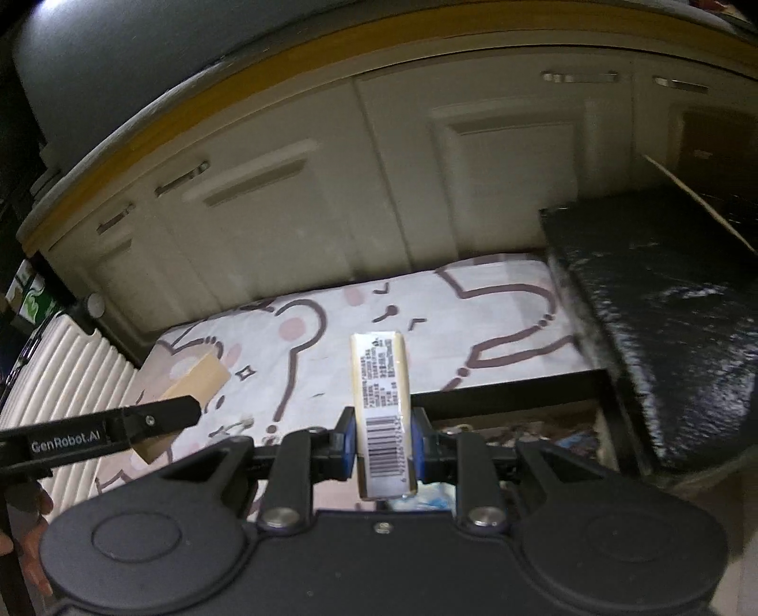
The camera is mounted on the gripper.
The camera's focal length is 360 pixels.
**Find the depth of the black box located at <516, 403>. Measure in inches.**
11.5 inches.

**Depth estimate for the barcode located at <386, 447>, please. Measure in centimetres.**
11.4 centimetres.

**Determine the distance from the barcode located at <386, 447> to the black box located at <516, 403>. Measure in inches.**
8.4 inches.

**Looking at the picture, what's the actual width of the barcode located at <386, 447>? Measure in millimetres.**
11 millimetres.

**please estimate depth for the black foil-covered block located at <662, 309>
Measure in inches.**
10.0 inches.

